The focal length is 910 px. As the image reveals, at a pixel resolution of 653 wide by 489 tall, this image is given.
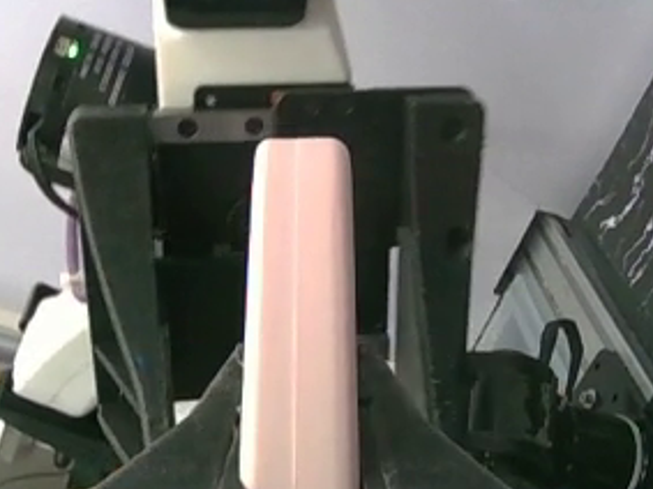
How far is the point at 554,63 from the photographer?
78.6 cm

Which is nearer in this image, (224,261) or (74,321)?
(224,261)

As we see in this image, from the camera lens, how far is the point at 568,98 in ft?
2.63

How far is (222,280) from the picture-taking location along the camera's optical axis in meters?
0.26

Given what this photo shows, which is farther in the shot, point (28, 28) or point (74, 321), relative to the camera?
point (28, 28)

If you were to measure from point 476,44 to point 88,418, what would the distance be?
1.461 feet

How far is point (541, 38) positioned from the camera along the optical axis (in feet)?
2.54

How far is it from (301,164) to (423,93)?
0.524 feet

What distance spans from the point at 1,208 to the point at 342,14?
35.8 cm

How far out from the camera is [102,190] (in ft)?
0.81

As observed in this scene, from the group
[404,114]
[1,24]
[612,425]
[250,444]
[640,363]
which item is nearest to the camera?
[250,444]

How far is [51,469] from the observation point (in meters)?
1.05

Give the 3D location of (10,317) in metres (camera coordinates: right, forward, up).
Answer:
(-0.305, 0.871, -0.070)

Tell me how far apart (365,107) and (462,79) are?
54.8cm

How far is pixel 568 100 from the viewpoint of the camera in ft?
2.63

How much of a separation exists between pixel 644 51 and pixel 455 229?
582mm

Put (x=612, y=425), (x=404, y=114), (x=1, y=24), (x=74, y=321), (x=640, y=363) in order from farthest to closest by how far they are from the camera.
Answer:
1. (x=1, y=24)
2. (x=640, y=363)
3. (x=612, y=425)
4. (x=74, y=321)
5. (x=404, y=114)

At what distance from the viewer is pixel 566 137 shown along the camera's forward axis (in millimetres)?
819

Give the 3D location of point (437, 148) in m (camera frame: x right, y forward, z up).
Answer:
(0.031, 0.256, 0.027)

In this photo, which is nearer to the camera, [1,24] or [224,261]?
[224,261]

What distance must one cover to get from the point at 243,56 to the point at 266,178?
0.552ft

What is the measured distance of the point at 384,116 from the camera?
10.38 inches

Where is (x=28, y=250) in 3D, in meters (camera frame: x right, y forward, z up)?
(-0.281, 0.850, -0.005)
